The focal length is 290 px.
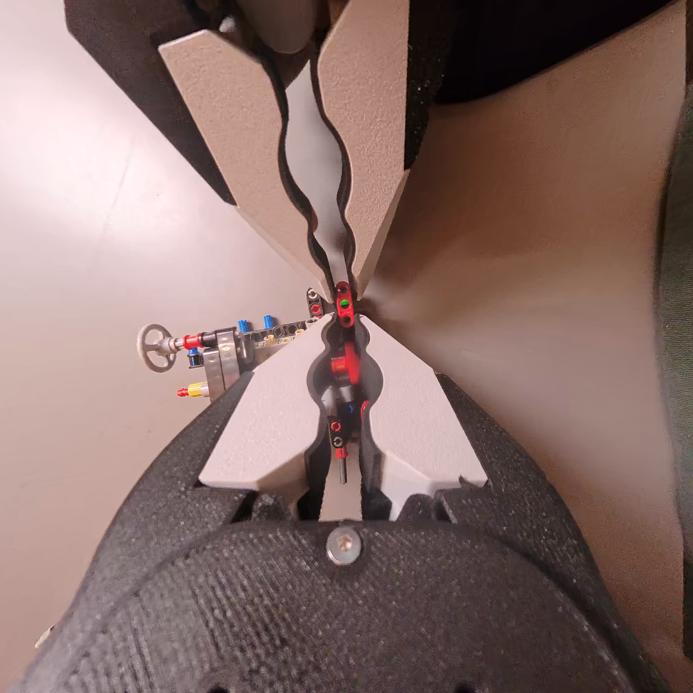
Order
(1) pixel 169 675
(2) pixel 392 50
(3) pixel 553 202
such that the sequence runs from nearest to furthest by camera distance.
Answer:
(1) pixel 169 675 < (2) pixel 392 50 < (3) pixel 553 202

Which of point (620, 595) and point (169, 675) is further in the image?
point (620, 595)

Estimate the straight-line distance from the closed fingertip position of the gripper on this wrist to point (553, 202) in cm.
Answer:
13.8

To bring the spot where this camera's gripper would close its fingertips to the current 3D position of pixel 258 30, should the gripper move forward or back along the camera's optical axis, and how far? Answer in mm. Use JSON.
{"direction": "back", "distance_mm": 62}

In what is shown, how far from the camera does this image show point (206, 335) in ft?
0.448

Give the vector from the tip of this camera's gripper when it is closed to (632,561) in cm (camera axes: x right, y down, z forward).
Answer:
(18.0, 15.0, 3.0)

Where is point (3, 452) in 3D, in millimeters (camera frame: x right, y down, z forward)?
(-228, 71, 193)

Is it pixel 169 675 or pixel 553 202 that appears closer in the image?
pixel 169 675

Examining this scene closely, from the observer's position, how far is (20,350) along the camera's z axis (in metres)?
0.187

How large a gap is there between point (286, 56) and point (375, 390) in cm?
12.7

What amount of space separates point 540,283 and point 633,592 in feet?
0.673

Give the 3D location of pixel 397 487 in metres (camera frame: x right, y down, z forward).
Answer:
(0.012, 0.034, 0.070)

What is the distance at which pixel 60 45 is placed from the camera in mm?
171

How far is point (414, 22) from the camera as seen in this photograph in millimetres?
74

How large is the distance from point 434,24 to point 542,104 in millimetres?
136

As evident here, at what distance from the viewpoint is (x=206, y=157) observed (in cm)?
9.0

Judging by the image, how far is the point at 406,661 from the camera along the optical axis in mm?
39

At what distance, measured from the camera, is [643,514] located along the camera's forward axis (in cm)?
18.0

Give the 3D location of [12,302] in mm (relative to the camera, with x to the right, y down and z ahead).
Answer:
(-213, -28, 185)

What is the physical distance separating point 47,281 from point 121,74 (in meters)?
0.172

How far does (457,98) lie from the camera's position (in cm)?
16.2

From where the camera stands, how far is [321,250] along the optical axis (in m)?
0.129

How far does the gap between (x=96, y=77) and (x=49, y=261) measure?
0.113m

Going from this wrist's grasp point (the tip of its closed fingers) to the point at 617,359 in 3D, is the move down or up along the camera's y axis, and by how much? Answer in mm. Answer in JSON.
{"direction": "down", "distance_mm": 22}

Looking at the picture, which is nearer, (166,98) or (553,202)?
(166,98)

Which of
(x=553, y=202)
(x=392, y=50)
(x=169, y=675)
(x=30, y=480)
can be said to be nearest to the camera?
(x=169, y=675)

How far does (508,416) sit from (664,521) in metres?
0.117
